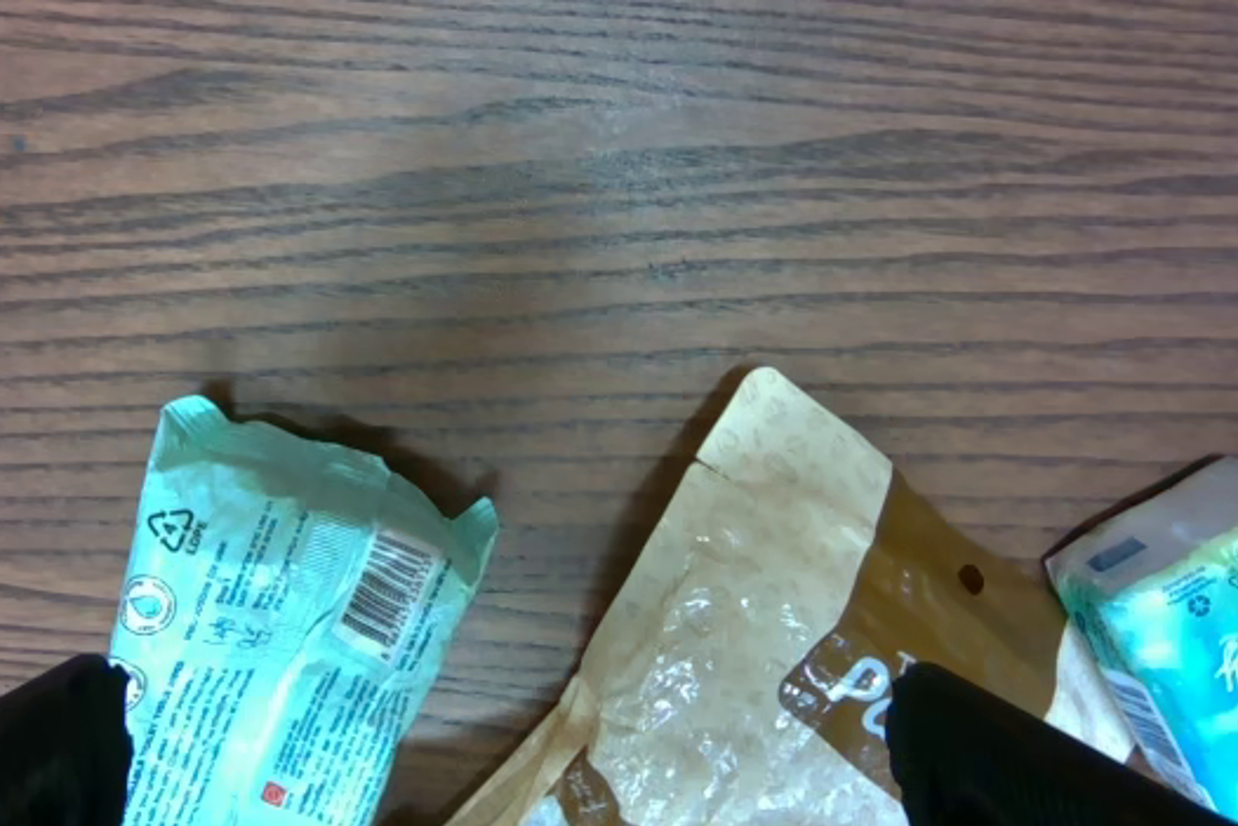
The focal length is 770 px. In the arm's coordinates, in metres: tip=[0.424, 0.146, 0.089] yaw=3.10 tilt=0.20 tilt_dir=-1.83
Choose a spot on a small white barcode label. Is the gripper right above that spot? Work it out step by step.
Small white barcode label: pixel (403, 561)
Spot straight below the gripper: (509, 475)
Offset right in the image ~ -0.024 m
Offset up in the image ~ -0.013 m
Image right, in the arm's axes = (cos(yaw), sin(yaw)) = (cos(3.10), sin(3.10)) = (-0.999, 0.042)
Image up, in the arm's axes = (-sin(yaw), cos(yaw)) = (-0.042, -0.999)
Move = offset right * image right + offset up * image up = -0.024 * (-0.999, 0.042) + (-0.013) * (-0.042, -0.999) = (0.025, 0.012) m
Goal = tip + move = (0.424, 0.146) + (0.025, 0.012) = (0.449, 0.158) m
Distance to move = sqrt(0.025**2 + 0.012**2) = 0.028 m
Lined up (within 0.02 m)? 0.028 >= 0.02, so no
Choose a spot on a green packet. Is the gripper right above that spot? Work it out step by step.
Green packet: pixel (304, 568)
Spot straight below the gripper: (509, 475)
Offset right in the image ~ -0.045 m
Offset up in the image ~ -0.014 m
Image right, in the arm's axes = (cos(yaw), sin(yaw)) = (cos(3.10), sin(3.10)) = (-0.999, 0.042)
Image up, in the arm's axes = (-sin(yaw), cos(yaw)) = (-0.042, -0.999)
Move = offset right * image right + offset up * image up = -0.045 * (-0.999, 0.042) + (-0.014) * (-0.042, -0.999) = (0.046, 0.012) m
Goal = tip + move = (0.424, 0.146) + (0.046, 0.012) = (0.470, 0.158) m
Distance to move = sqrt(0.046**2 + 0.012**2) = 0.048 m
Lined up (within 0.02 m)? 0.048 >= 0.02, so no
